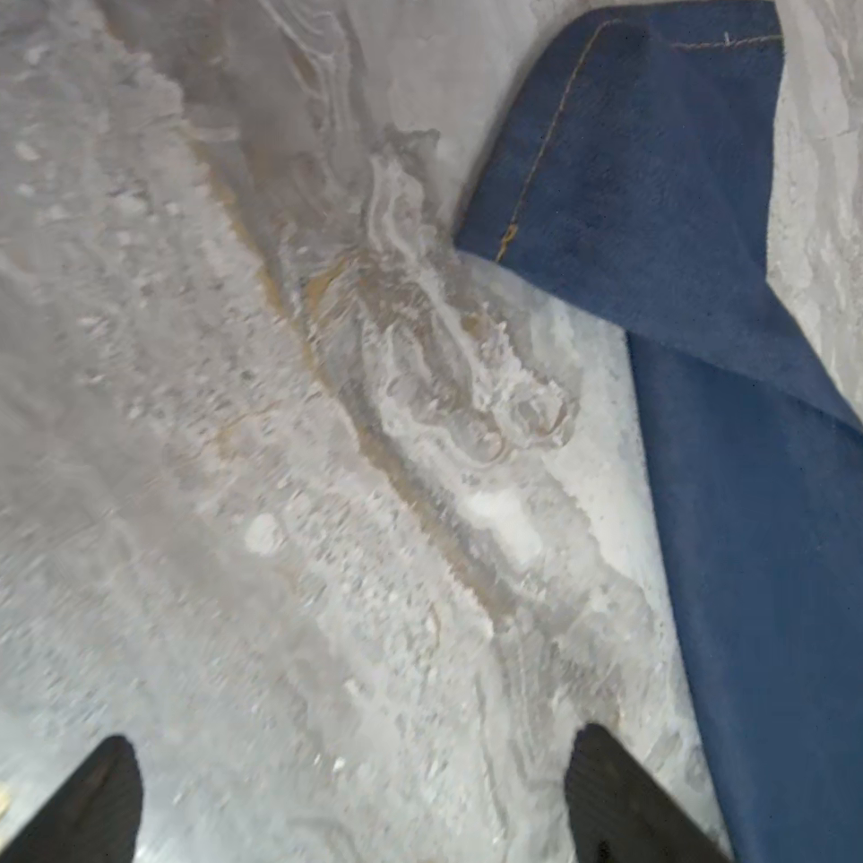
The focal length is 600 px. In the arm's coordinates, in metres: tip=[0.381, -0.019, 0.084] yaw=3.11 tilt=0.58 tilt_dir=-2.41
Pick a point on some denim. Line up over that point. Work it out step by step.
Denim: at (617, 204)
Where the gripper would land: (228, 606)
Error right in the picture ≈ 0.120 m
Error up in the picture ≈ 0.106 m
Picture right, in the arm's axes = (cos(yaw), sin(yaw)) = (cos(3.11), sin(3.11)) = (-1.000, 0.032)
Picture up, in the arm's axes = (-sin(yaw), cos(yaw)) = (-0.032, -1.000)
Move = error right · picture right + error up · picture up = 0.120 · (-1.000, 0.032) + 0.106 · (-0.032, -1.000) = (-0.123, -0.102) m
Goal = tip + move = (0.381, -0.019) + (-0.123, -0.102) = (0.258, -0.121) m
Length of the move = √((-0.123)² + (-0.102)²) = 0.160 m
Lined up already (within 0.02 m)? 0.160 ≥ 0.02, so no
